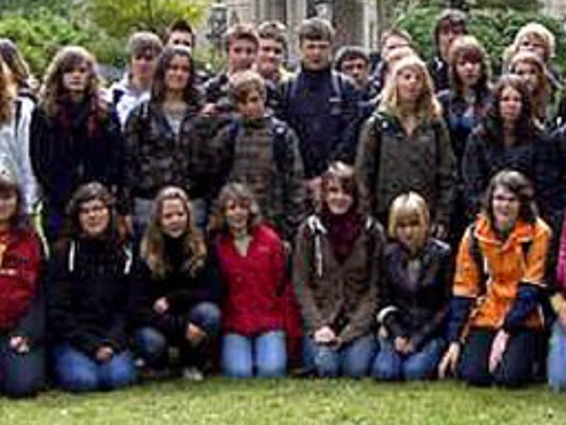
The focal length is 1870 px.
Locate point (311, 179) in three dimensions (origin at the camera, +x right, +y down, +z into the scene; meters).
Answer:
(0.18, -0.20, 11.48)

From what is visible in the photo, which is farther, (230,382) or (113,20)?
(113,20)

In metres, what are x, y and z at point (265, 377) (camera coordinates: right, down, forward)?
(-0.10, 0.95, 10.82)

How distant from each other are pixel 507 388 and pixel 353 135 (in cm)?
202

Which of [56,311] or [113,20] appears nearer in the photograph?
[56,311]

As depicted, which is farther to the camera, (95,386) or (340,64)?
(340,64)

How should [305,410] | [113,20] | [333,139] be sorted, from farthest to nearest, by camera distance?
[113,20], [333,139], [305,410]

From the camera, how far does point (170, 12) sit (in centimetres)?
6011

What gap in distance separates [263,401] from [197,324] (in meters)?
0.94

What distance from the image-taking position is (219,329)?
35.8 ft

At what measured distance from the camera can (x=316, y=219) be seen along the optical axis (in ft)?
35.5

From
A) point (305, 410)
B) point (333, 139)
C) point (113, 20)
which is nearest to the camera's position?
point (305, 410)

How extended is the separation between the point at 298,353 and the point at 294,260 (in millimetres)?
550

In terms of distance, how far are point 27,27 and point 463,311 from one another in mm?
32232

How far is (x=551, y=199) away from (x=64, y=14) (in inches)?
1991

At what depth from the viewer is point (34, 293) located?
1070 centimetres

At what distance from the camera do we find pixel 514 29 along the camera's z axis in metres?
39.3

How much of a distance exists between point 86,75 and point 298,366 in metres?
2.08

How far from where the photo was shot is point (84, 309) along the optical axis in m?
10.7

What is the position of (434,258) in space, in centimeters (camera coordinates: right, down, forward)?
(87, 26, 1066)

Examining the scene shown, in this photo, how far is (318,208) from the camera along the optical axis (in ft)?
35.8

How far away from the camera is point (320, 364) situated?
35.3 feet

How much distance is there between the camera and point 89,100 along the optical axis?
35.8 feet
